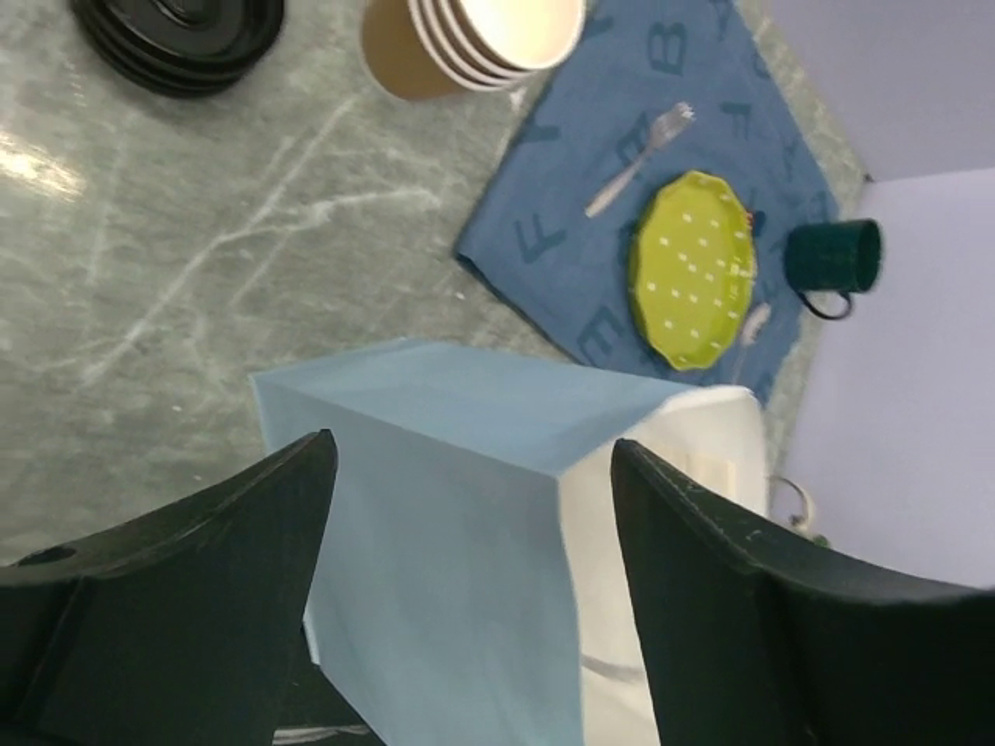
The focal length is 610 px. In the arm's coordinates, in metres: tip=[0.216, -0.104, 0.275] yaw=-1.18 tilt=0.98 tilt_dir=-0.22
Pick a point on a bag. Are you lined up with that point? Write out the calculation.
Bag: pixel (468, 617)
Spot straight below the gripper: (186, 357)
Offset right in the image ≈ 0.043 m
Offset up in the image ≈ -0.083 m
Image right, in the arm's axes = (cos(yaw), sin(yaw)) = (cos(-1.18), sin(-1.18)) = (0.381, -0.925)
Image up, in the arm's axes = (-sin(yaw), cos(yaw)) = (0.925, 0.381)
Move = offset right * image right + offset up * image up = 0.043 * (0.381, -0.925) + (-0.083) * (0.925, 0.381) = (-0.060, -0.071) m
New position = tip + move = (0.216, -0.104) + (-0.060, -0.071) = (0.156, -0.175) m
Distance to move = sqrt((-0.060)^2 + (-0.071)^2) = 0.093 m
Lined up (within 0.02 m)? 0.093 >= 0.02, so no
